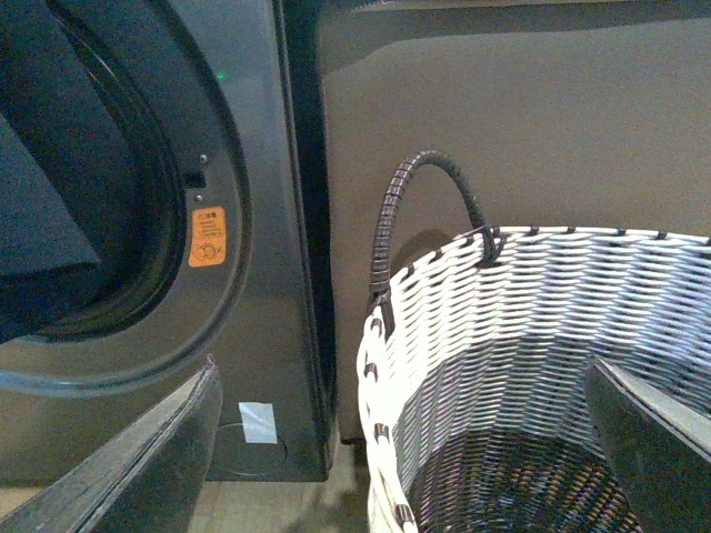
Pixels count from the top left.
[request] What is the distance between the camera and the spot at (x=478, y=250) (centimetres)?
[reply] 36.1 centimetres
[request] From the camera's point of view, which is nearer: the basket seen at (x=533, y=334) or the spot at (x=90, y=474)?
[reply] The spot at (x=90, y=474)
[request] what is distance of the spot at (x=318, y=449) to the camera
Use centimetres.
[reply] 58.7 centimetres
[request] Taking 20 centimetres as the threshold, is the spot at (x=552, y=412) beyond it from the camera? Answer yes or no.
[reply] Yes
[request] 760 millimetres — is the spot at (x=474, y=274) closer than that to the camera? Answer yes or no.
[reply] Yes
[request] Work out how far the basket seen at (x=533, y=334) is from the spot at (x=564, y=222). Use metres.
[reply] 0.112 metres
